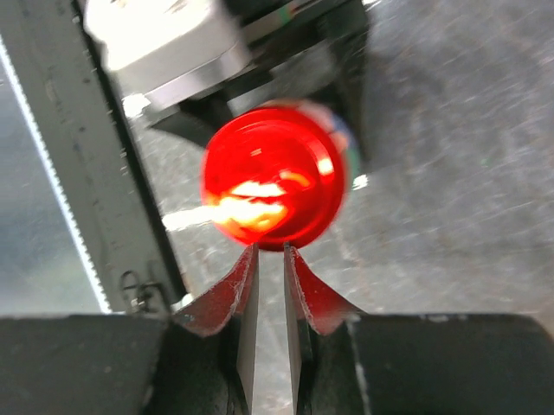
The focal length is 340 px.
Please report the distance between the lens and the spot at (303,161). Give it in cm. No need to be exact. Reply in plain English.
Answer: Estimated at 14 centimeters.
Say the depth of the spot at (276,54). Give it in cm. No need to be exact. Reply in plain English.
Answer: Around 18 centimeters.
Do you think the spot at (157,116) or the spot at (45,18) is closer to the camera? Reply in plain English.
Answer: The spot at (157,116), I think.
